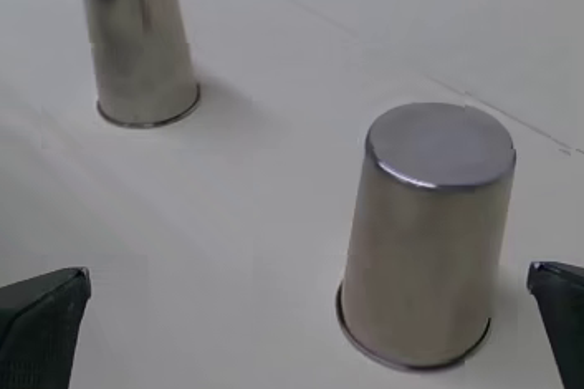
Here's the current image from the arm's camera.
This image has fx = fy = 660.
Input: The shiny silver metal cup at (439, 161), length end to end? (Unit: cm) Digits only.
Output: 9.2
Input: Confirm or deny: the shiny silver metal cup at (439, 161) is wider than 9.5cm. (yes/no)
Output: No.
